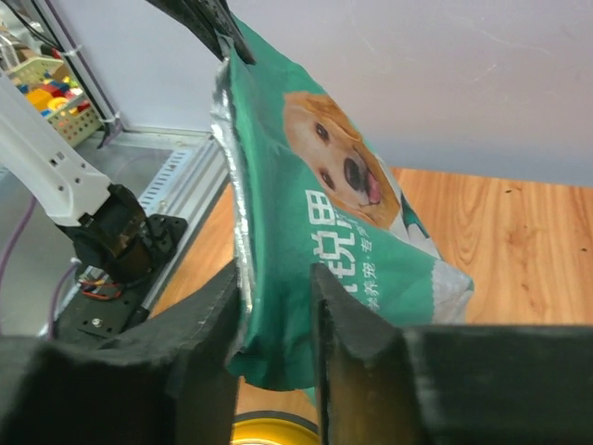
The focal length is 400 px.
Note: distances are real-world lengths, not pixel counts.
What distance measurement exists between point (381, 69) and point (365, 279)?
450 millimetres

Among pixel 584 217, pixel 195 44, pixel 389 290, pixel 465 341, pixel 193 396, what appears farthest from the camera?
pixel 195 44

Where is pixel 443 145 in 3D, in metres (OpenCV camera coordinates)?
(0.222, -0.117, 0.599)

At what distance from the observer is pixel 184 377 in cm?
6.3

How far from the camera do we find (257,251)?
0.126 m

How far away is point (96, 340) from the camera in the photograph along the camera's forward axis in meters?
0.493

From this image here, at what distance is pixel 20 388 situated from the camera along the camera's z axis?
0.103 feet

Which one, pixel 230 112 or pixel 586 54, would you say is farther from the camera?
pixel 586 54

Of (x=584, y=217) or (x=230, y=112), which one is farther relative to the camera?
(x=584, y=217)

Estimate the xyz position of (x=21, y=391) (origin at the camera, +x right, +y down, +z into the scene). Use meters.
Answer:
(-0.022, 0.014, 0.031)

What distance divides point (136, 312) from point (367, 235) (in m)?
0.425

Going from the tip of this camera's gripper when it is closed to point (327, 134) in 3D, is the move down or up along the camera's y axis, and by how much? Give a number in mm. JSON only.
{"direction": "up", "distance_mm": 71}

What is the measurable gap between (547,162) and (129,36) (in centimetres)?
67.2

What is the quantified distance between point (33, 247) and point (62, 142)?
1.031 ft

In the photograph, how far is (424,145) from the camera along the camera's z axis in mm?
610

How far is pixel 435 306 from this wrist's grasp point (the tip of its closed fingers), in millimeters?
96

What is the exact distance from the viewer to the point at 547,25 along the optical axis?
1.460ft

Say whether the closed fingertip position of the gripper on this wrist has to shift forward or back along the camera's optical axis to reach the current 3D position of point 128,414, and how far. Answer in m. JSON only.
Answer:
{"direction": "back", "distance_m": 0.100}

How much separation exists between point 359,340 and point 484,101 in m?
0.548

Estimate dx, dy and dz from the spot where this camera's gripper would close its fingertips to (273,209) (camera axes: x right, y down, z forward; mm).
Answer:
(-2, -22, -4)

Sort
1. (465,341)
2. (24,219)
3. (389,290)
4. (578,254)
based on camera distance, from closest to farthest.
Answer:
(465,341)
(389,290)
(578,254)
(24,219)

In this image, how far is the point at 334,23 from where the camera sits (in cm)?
51.9

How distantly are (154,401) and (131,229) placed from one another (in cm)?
46.1

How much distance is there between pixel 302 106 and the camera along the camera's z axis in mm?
236

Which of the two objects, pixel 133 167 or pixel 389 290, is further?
pixel 133 167

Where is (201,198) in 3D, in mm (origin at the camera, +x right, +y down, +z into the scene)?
(-152, -38, 638)

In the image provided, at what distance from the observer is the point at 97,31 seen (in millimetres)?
652
